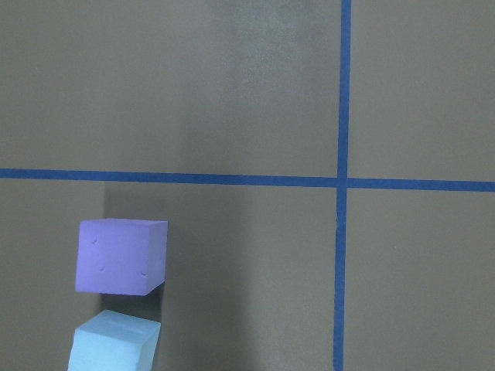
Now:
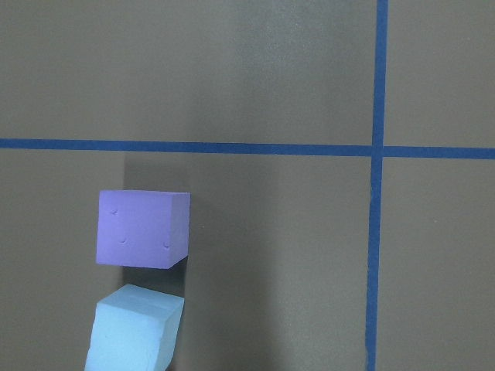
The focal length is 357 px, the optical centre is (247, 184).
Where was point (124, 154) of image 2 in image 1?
[104, 183]
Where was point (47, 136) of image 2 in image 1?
[30, 166]
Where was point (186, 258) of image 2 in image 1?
[162, 284]
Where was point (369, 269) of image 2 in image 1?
[336, 293]
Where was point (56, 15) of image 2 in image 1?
[42, 52]
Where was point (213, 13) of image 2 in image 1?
[191, 54]
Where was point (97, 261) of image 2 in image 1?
[76, 289]
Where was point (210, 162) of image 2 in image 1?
[187, 192]
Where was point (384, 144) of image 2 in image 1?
[348, 176]
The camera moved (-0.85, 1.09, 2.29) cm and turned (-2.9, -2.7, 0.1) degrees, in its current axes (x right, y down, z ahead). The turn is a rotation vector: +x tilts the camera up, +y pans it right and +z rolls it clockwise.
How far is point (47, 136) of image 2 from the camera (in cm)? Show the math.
Match in image 1: (30, 166)
Lens distortion: small
Without the rotation = (30, 166) rotated by (2.9, 2.7, -0.1) degrees = (52, 149)
Parallax in y = 149 - 136 = 13 px
Pixels from centre = 149 - 184 = -35 px
Depth = (focal length · move down - pixels from centre · move ahead) / parallax = (357 · 1.09 - (-35) · 2.29) / 13 = (389.13 - (-80.15)) / 13 = 469.28 / 13 = 36.1 cm
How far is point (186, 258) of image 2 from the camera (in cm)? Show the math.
Match in image 1: (162, 284)
Lens distortion: small
Without the rotation = (162, 284) rotated by (2.9, 2.7, -0.1) degrees = (181, 264)
Parallax in y = 264 - 258 = 6 px, too small to triangulate
Depth by eye ≈ 34.4 cm
